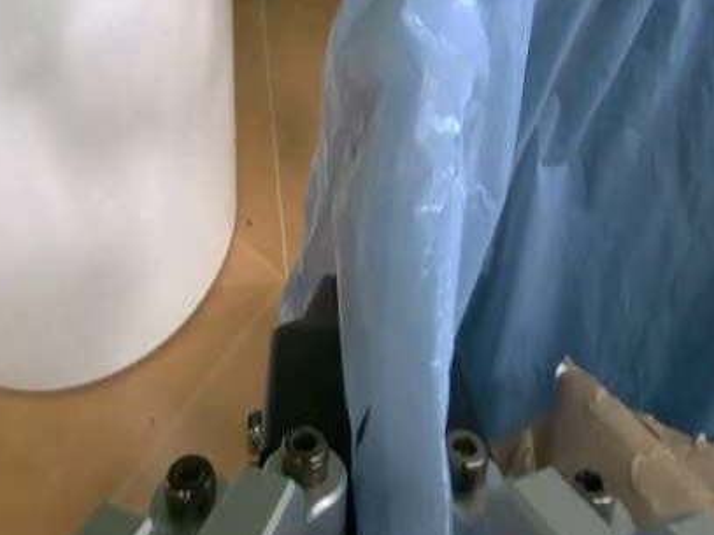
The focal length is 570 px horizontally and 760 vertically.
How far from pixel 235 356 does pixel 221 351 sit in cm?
1.4

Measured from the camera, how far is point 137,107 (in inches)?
14.34

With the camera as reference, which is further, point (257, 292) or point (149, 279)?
point (257, 292)

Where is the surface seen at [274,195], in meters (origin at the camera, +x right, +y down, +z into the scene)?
(-0.092, -0.059, 0.628)

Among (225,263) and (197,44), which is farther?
(225,263)

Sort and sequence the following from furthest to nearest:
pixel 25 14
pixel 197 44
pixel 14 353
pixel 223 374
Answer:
1. pixel 223 374
2. pixel 14 353
3. pixel 197 44
4. pixel 25 14

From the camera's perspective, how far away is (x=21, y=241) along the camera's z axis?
14.65 inches

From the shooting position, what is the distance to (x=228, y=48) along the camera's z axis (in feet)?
1.496

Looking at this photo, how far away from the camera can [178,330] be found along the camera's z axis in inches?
21.17

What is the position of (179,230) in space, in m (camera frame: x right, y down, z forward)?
(-0.147, -0.023, 0.462)

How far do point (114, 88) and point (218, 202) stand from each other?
173 millimetres

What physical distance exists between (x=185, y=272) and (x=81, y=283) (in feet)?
0.319

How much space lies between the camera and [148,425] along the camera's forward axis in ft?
1.616

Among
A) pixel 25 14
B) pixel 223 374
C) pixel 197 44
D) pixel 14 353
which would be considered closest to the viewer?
pixel 25 14

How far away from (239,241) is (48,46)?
11.98 inches

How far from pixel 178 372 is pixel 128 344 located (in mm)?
55

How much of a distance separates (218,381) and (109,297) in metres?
0.123

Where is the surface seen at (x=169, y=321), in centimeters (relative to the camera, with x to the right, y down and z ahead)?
(-17.1, 3.7, 50.5)

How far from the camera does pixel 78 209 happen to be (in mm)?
377

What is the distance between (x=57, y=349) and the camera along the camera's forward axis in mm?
447

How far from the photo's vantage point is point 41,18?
0.962 ft

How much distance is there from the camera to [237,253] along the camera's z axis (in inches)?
23.13

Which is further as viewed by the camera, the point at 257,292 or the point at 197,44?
the point at 257,292
